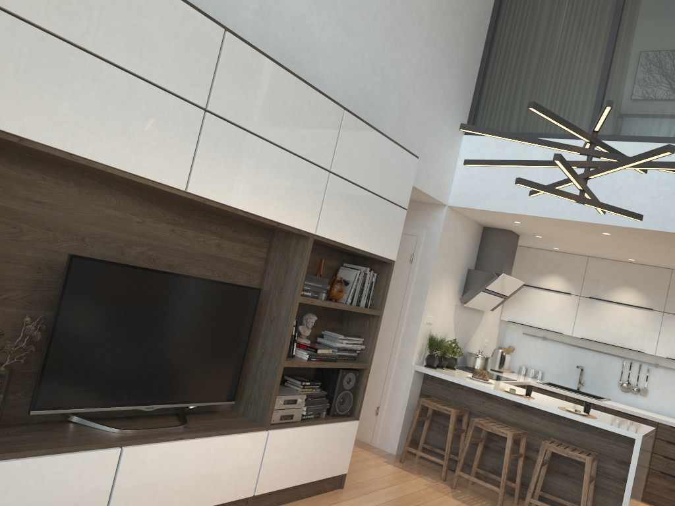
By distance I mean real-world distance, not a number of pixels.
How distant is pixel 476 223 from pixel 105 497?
15.1 ft

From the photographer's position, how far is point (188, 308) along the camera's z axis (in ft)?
10.0

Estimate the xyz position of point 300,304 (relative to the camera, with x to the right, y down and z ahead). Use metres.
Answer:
(-0.26, 0.35, 4.01)

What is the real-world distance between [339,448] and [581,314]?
3.88 m

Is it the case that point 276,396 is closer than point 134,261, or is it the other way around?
point 134,261

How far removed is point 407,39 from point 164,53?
2.60 metres

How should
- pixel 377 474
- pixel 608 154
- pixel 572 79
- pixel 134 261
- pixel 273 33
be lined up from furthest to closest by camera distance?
1. pixel 572 79
2. pixel 377 474
3. pixel 273 33
4. pixel 134 261
5. pixel 608 154

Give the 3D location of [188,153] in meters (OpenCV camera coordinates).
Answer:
(-0.68, -0.45, 2.66)

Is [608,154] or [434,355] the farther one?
[434,355]

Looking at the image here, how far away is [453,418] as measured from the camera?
5048 mm

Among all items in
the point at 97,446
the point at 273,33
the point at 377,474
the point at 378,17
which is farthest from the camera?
the point at 377,474

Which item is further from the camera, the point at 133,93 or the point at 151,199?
the point at 151,199

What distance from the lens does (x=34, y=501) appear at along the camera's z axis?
2323mm

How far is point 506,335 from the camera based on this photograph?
7466 mm

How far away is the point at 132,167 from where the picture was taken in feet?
8.00

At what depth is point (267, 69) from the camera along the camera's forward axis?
117 inches

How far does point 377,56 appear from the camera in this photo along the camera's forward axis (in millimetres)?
4298

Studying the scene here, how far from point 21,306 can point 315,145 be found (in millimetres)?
1717

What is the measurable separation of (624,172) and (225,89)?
348 cm

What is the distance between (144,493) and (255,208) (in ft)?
4.86

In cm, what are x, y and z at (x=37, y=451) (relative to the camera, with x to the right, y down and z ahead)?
(-119, 79, 232)

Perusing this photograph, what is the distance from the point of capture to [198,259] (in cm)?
323

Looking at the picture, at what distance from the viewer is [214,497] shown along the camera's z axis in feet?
10.3
